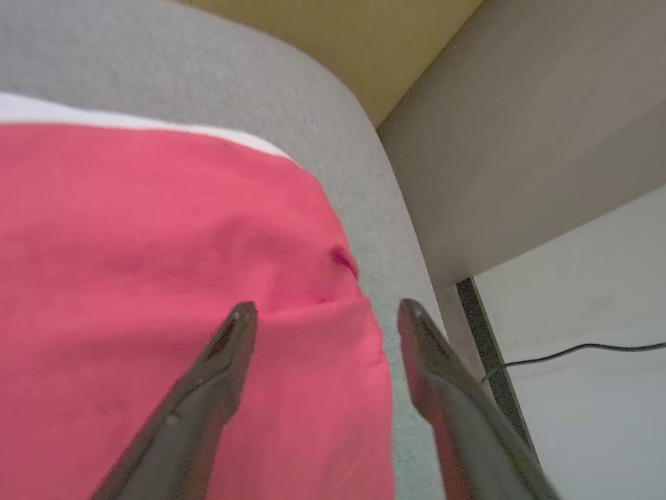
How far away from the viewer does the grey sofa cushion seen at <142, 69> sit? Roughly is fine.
19 cm
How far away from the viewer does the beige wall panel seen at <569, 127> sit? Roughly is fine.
35 cm
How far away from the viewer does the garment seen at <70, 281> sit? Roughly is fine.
12 cm
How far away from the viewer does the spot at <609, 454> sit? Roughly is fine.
54 cm
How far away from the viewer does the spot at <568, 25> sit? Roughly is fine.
34 cm
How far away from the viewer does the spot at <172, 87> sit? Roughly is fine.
19 cm
